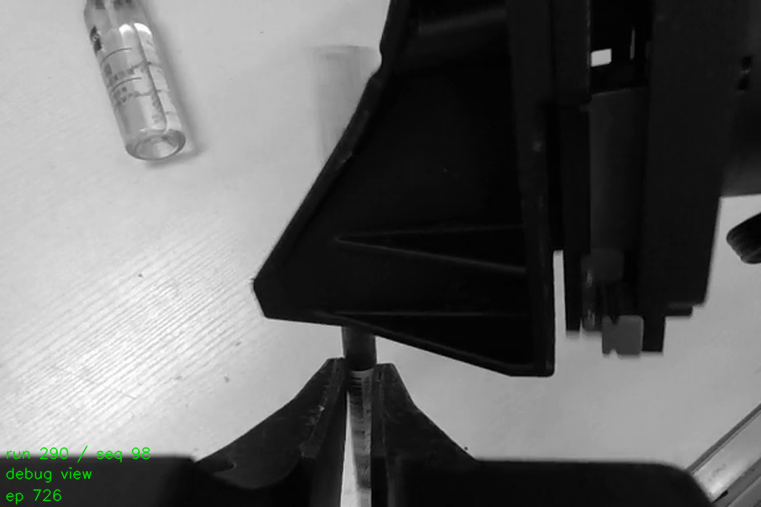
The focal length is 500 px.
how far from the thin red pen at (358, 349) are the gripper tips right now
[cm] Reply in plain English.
My estimate: 0.8 cm.
